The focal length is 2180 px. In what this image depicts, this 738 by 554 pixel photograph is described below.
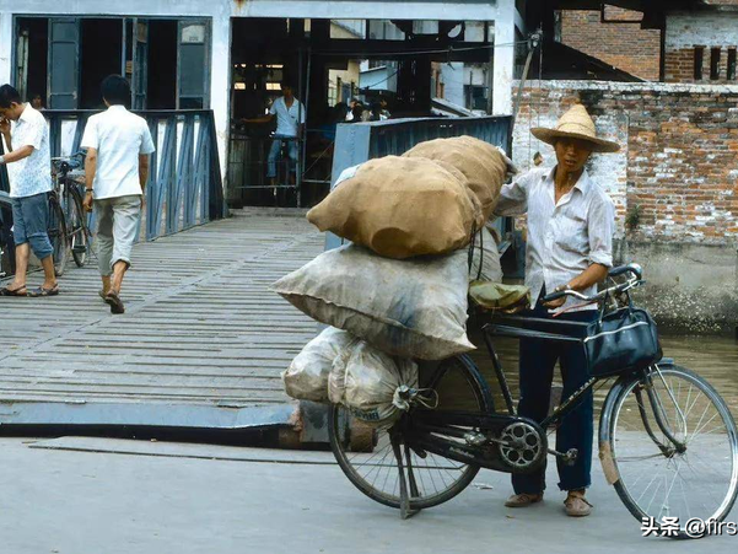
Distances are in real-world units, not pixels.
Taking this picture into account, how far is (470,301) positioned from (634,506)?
3.58 feet

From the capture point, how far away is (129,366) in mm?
12400

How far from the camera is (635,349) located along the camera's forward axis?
8184mm

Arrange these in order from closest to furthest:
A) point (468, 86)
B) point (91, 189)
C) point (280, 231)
point (91, 189), point (280, 231), point (468, 86)

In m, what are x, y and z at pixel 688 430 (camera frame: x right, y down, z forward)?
(1.22, 0.59, 8.35)

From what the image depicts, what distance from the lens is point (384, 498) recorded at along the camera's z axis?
8756mm

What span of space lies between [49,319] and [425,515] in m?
6.77

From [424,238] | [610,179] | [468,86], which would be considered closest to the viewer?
[424,238]

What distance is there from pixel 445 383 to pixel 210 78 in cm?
2178

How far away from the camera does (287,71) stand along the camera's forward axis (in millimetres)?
32557

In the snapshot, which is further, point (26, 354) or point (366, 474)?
point (26, 354)

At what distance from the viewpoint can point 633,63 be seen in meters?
51.5

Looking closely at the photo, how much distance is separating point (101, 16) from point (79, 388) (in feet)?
64.2

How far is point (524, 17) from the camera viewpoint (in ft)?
113

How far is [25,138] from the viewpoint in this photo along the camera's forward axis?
644 inches

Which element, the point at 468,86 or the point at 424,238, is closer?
the point at 424,238

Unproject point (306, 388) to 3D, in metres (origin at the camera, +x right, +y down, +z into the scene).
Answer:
(-0.25, 0.44, 8.58)

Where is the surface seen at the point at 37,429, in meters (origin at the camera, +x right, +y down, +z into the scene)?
(-1.61, 0.74, 10.62)

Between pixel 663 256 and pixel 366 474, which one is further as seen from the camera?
pixel 663 256

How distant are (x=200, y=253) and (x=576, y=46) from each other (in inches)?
1260

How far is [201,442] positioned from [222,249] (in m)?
11.4

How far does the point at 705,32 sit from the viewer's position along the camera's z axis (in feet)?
111

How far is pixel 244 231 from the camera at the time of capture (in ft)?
81.2
